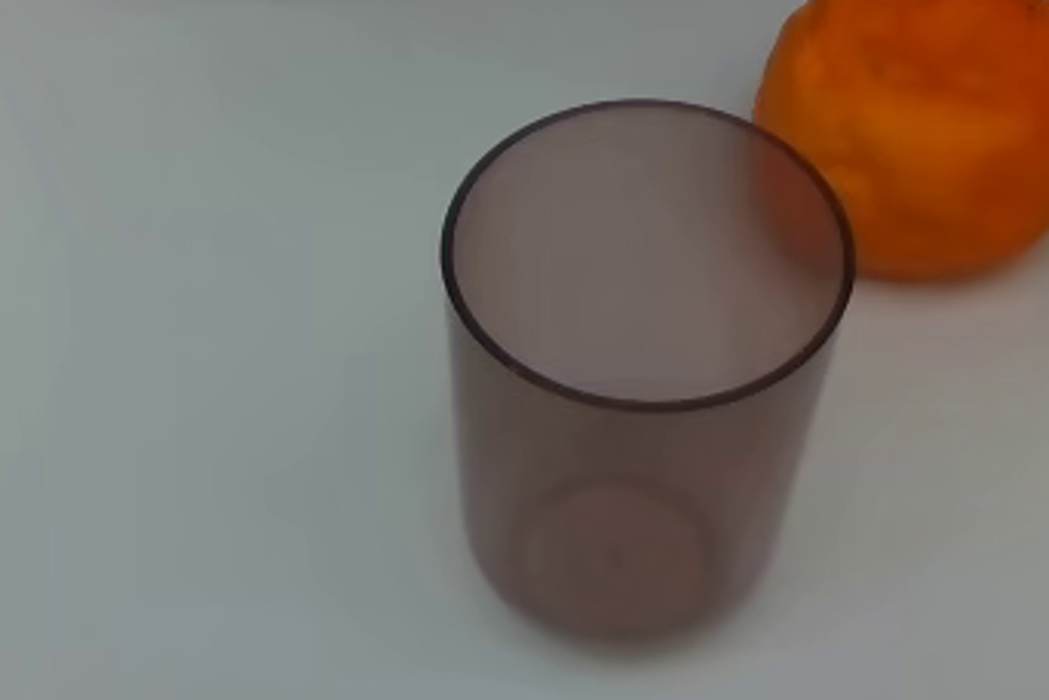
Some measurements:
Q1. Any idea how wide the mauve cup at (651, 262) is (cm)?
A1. About 6.6 centimetres, judging by the image.

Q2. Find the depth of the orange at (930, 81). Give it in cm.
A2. The camera is 41.6 centimetres from the orange at (930, 81).

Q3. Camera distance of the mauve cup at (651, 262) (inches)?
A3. 14.8 inches from the camera.

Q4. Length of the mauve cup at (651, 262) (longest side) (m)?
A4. Probably 0.109 metres.

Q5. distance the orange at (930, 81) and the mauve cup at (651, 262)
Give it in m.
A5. Around 0.090 metres, point to point.

